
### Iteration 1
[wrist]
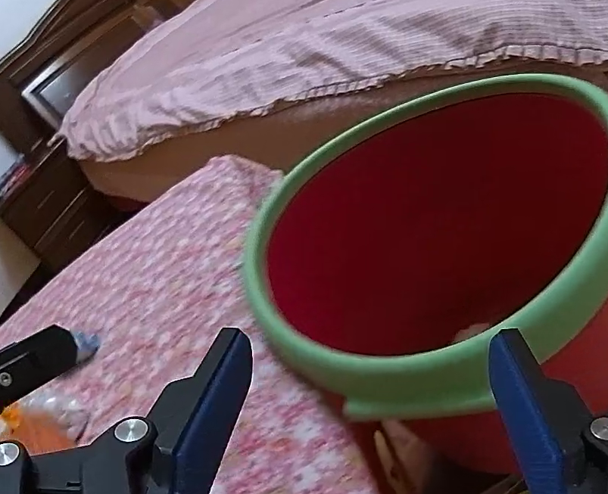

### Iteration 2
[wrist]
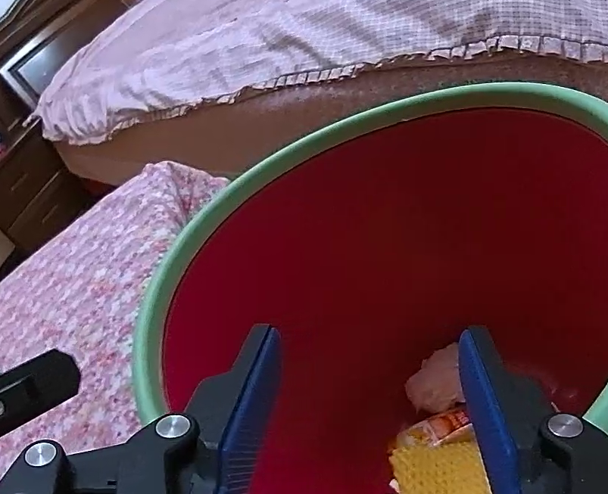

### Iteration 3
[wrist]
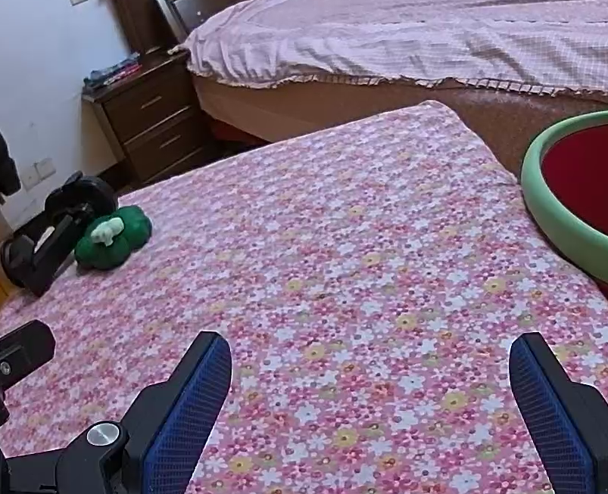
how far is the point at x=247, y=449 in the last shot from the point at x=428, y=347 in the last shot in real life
~12.1 centimeters
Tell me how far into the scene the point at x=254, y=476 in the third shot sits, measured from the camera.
~23.1 centimeters
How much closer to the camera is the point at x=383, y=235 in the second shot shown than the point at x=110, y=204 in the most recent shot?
21.9 centimeters
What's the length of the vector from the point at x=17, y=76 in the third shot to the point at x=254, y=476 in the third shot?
~214.4 centimeters
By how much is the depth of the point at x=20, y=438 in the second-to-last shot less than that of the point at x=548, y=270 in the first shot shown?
11.0 centimeters
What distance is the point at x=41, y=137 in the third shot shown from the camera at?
~188.4 centimeters
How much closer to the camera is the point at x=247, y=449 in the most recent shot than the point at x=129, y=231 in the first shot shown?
26.3 centimeters
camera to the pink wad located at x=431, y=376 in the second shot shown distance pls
~36.3 centimeters
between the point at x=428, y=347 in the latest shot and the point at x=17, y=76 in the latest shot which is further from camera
the point at x=17, y=76 in the latest shot
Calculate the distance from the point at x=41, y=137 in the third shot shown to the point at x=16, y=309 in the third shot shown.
~177.3 centimeters
